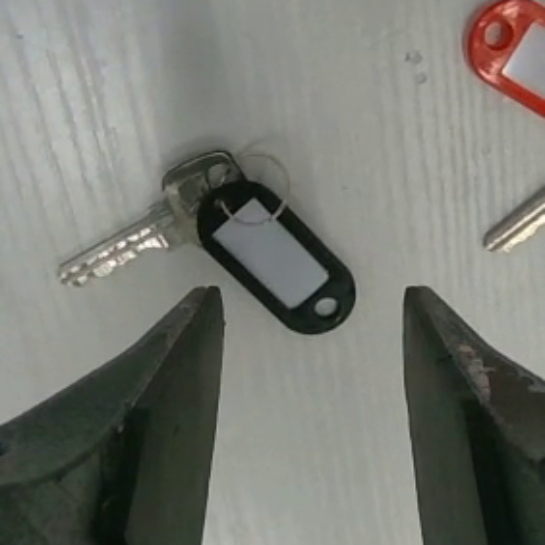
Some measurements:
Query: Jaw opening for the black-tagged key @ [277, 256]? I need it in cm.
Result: 2.1
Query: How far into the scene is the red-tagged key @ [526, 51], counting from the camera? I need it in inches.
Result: 7.2
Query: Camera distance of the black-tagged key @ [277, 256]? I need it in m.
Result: 0.189
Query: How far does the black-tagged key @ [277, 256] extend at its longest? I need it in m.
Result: 0.048
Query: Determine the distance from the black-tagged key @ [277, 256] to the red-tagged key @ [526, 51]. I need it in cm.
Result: 7.9
